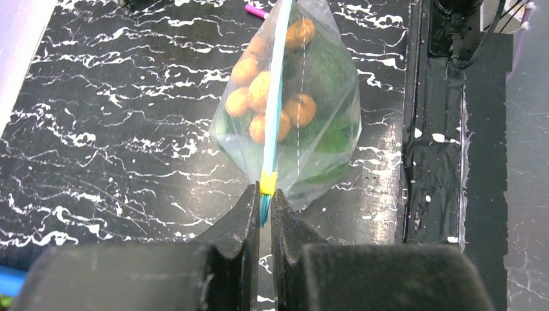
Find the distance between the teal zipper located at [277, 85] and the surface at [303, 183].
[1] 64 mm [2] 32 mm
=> [1]
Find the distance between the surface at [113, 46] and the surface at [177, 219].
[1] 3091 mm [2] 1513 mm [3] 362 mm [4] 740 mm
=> [3]
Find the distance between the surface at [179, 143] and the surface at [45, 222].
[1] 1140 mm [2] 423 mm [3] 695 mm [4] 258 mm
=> [4]
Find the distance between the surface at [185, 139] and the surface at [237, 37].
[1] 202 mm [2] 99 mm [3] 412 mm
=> [1]
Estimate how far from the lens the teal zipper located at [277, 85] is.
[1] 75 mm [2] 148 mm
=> [2]
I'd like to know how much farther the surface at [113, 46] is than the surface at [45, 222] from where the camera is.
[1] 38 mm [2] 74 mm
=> [2]
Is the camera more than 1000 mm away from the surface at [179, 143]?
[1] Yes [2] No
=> [2]
